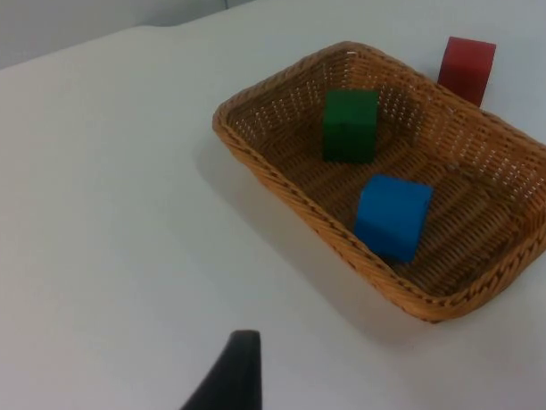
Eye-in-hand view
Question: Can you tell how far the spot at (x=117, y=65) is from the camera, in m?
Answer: That's 0.683m.

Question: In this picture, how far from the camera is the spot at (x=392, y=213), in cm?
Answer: It's 42.0cm away.

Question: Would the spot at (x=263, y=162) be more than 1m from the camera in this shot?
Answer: No.

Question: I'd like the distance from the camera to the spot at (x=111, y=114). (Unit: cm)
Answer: About 62.0cm.

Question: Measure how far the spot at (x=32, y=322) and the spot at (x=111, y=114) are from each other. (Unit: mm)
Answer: About 261mm, straight-line.

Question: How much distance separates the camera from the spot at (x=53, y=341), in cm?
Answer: I'd estimate 43.7cm.

